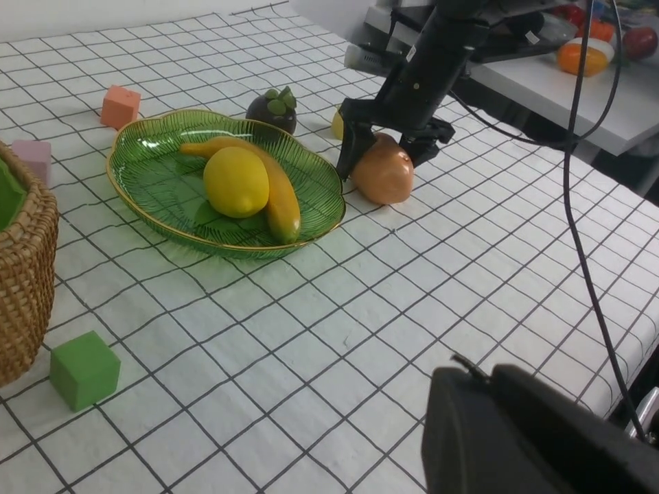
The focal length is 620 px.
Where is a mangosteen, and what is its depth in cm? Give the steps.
Location: (272, 108)
Edge pixels: (256, 98), (295, 112)
Apparent size = sqrt((295 - 256)^2 + (112 - 98)^2) = 41 px
Physical size: about 5.0 cm
Distance from the camera = focal length * physical size / apparent size = 620 * 5.0 / 41 = 75.6 cm
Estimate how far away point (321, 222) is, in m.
0.647
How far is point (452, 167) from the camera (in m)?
0.878
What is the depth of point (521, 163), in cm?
93.5
